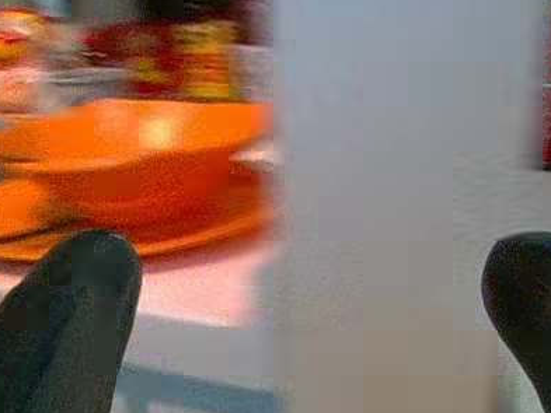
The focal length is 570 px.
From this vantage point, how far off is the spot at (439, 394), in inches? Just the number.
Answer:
9.1
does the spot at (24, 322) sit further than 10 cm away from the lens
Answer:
Nope
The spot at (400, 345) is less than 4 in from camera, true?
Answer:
Nope
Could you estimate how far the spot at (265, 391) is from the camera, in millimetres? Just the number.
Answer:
267
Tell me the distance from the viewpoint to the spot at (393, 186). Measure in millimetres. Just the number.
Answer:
208
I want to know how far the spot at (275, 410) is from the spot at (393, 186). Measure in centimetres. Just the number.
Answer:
13.4
